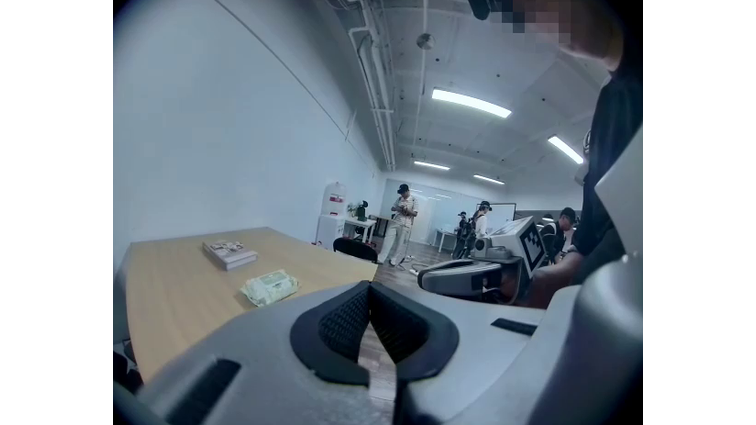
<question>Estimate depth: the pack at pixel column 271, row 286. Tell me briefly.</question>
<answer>0.33 meters from the camera.</answer>
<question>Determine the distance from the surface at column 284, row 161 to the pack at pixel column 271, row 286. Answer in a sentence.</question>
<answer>The distance is about 1.17 meters.</answer>
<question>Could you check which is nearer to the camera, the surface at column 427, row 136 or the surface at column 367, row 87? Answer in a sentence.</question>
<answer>That would be the surface at column 367, row 87.</answer>
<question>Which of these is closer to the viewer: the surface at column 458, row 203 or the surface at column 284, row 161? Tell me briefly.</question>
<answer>Going with the surface at column 284, row 161.</answer>
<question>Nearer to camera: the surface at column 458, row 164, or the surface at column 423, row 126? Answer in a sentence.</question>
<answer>I'd say the surface at column 423, row 126.</answer>
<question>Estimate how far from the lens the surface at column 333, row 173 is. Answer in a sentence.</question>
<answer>It's about 2.07 meters away.</answer>
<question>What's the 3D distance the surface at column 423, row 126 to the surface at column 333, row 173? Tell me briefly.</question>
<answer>Roughly 3.51 meters in a straight line.</answer>
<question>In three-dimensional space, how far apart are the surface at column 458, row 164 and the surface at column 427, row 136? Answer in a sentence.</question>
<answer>My estimate is 1.75 meters.</answer>
